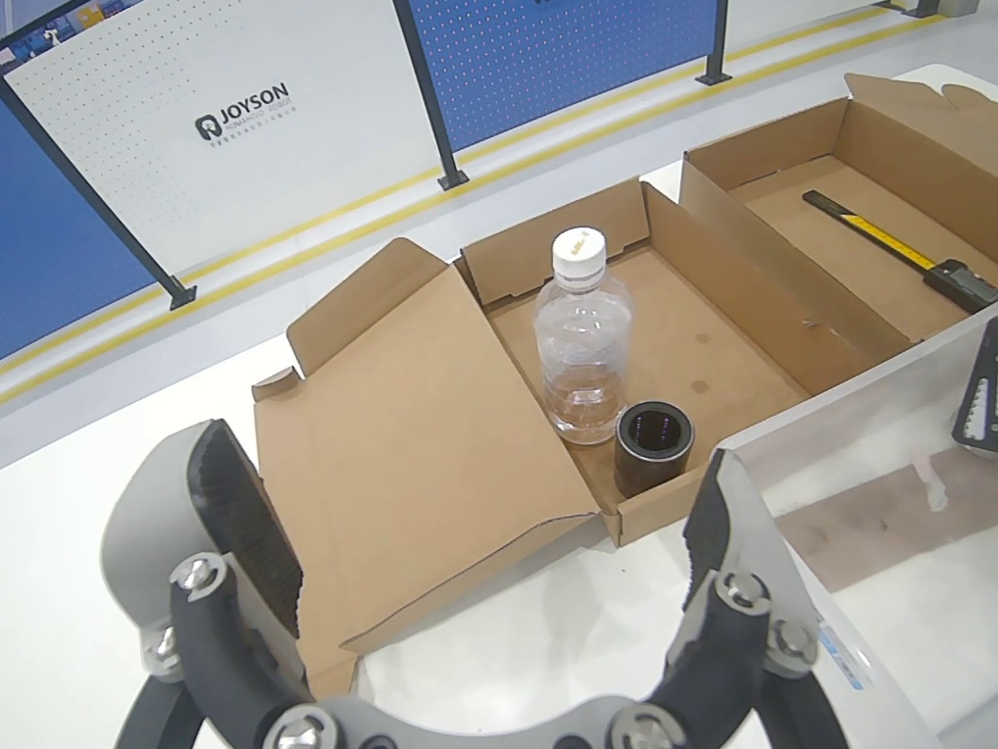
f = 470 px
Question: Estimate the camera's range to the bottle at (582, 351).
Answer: About 30.7 cm.

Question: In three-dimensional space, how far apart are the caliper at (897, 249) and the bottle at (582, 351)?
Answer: My estimate is 38.1 cm.

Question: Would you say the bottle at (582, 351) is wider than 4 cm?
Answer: Yep

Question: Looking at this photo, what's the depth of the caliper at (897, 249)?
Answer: 43.0 cm.

